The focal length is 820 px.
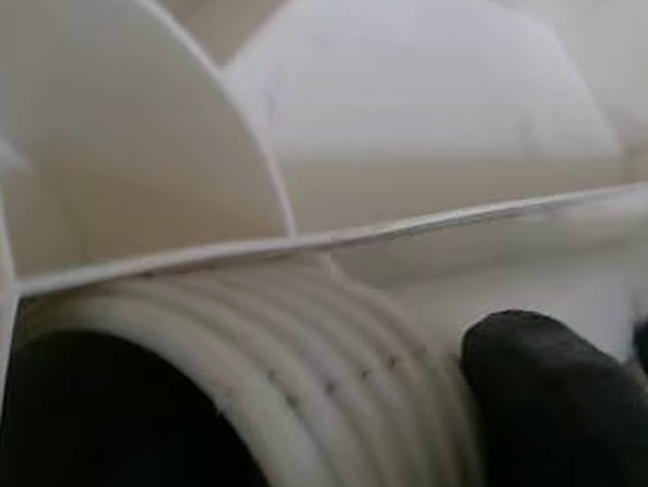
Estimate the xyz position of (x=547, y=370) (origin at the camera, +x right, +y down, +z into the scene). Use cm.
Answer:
(2.1, 1.2, 7.8)

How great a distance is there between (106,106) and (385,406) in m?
0.041

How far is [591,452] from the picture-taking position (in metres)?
0.068

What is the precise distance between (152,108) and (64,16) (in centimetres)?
1.3

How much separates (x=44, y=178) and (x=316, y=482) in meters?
0.046

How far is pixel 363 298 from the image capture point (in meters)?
0.081

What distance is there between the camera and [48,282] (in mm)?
69

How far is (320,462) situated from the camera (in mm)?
63

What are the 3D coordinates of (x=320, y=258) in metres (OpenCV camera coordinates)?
(-0.001, 0.002, 0.094)

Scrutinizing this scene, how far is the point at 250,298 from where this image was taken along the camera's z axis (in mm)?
73

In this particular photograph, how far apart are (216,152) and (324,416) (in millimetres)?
33

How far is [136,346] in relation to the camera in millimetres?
68

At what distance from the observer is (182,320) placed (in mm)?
67

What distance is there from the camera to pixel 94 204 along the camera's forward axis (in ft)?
0.294

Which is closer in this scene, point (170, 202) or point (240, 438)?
point (240, 438)

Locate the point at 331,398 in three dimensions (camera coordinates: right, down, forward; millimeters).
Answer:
(1, 13, 67)

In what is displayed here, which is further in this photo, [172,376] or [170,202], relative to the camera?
[170,202]

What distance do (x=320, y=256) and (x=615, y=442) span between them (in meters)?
0.040

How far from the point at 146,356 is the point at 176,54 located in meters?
0.031

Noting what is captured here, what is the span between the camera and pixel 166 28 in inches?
3.11
